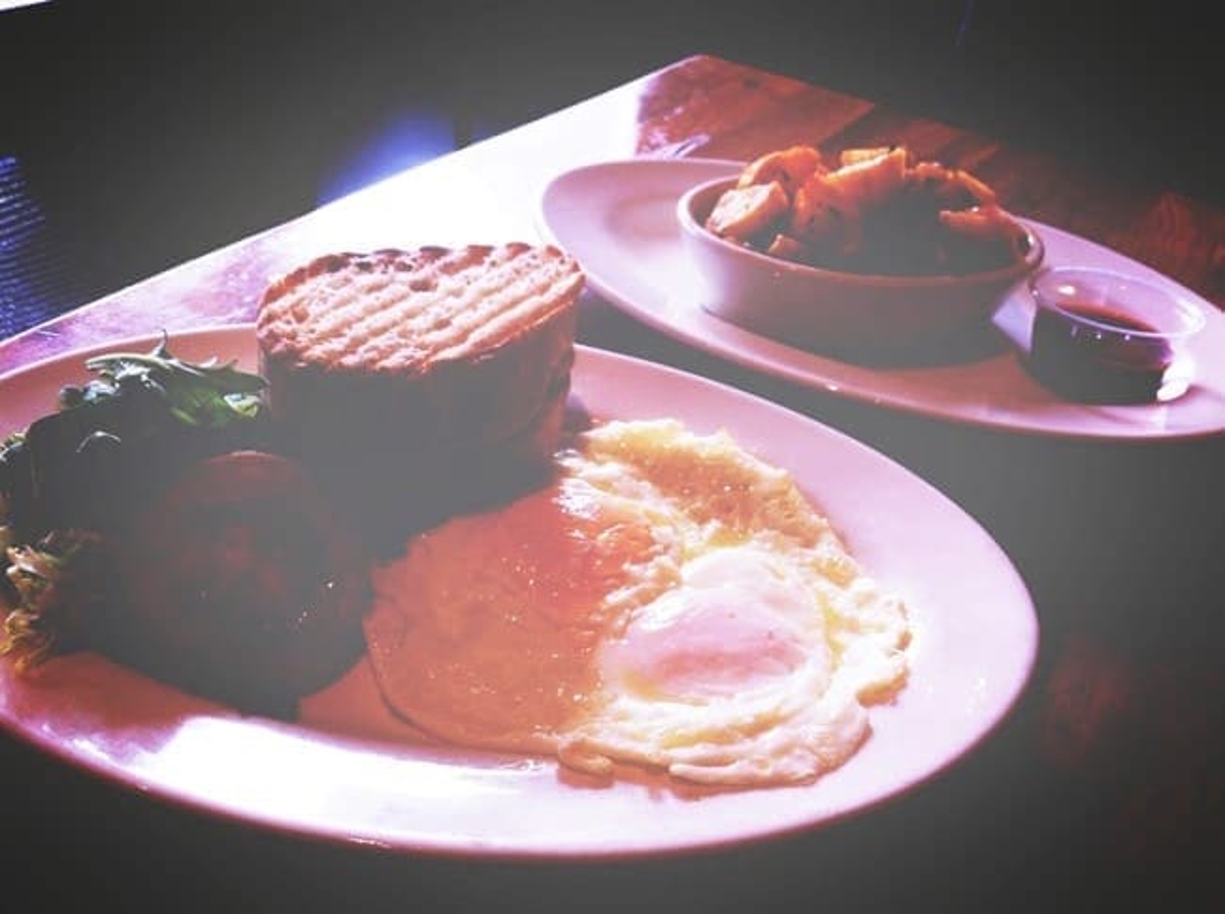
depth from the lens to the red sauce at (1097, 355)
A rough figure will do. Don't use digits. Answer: Fifty-nine centimetres.
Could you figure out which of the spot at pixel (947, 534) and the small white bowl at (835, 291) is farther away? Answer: The small white bowl at (835, 291).
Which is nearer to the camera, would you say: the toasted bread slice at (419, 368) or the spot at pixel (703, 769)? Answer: The spot at pixel (703, 769).
